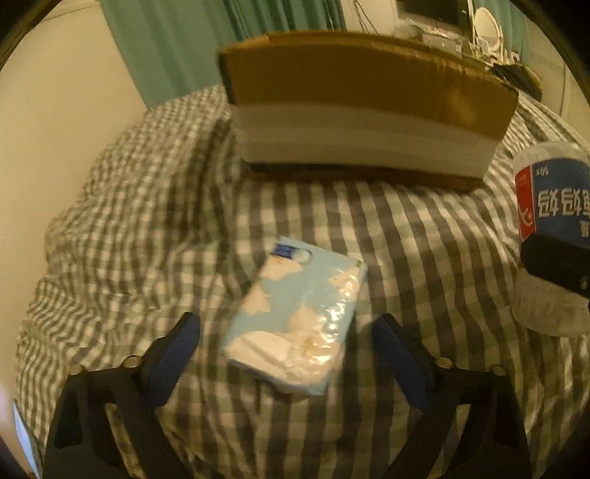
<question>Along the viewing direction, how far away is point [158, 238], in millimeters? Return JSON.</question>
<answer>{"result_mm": 197}</answer>
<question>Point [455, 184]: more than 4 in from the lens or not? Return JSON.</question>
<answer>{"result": true}</answer>
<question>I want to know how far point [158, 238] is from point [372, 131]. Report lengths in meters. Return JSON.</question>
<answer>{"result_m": 0.207}</answer>
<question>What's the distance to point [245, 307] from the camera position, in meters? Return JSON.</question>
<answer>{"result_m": 0.109}</answer>
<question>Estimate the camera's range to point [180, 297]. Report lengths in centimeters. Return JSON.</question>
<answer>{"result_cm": 16.5}</answer>
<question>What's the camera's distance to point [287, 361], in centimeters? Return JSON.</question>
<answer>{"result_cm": 9.1}</answer>
